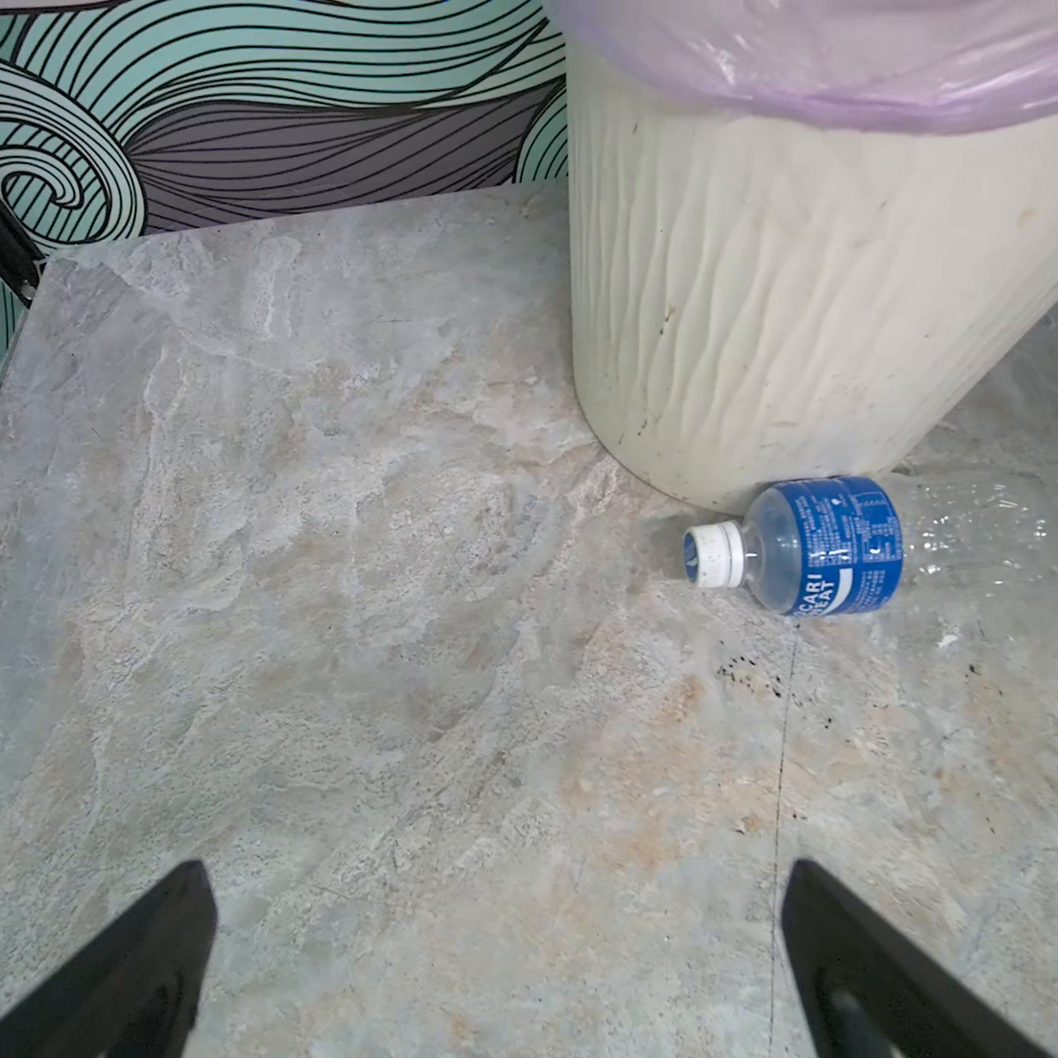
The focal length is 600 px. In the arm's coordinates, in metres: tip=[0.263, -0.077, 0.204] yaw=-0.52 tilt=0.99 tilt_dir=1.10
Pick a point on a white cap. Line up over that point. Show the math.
White cap: pixel (712, 541)
Where the gripper would land: (524, 905)
Gap right in the image ≈ 0.098 m
Gap up in the image ≈ 0.143 m
Image right, in the arm's axes = (cos(yaw), sin(yaw)) = (cos(-0.52), sin(-0.52)) = (0.868, -0.497)
Image up, in the arm's axes = (-sin(yaw), cos(yaw)) = (0.497, 0.868)
Move = gap right × image right + gap up × image up = 0.098 × (0.868, -0.497) + 0.143 × (0.497, 0.868) = (0.156, 0.075) m
Target = tip + move = (0.263, -0.077) + (0.156, 0.075) = (0.419, -0.002) m
Distance to move = √(0.156² + 0.075²) = 0.173 m
Lined up before the move (within 0.02 m)? 0.173 ≥ 0.02, so no
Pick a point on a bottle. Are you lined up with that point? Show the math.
Bottle: pixel (830, 545)
Where the gripper would land: (524, 905)
Gap right in the image ≈ 0.146 m
Gap up in the image ≈ 0.132 m
Image right, in the arm's axes = (cos(yaw), sin(yaw)) = (cos(-0.52), sin(-0.52)) = (0.868, -0.497)
Image up, in the arm's axes = (-sin(yaw), cos(yaw)) = (0.497, 0.868)
Move = gap right × image right + gap up × image up = 0.146 × (0.868, -0.497) + 0.132 × (0.497, 0.868) = (0.192, 0.042) m
Target = tip + move = (0.263, -0.077) + (0.192, 0.042) = (0.455, -0.035) m
Distance to move = √(0.192² + 0.042²) = 0.197 m
Lined up (within 0.02 m)? 0.197 ≥ 0.02, so no
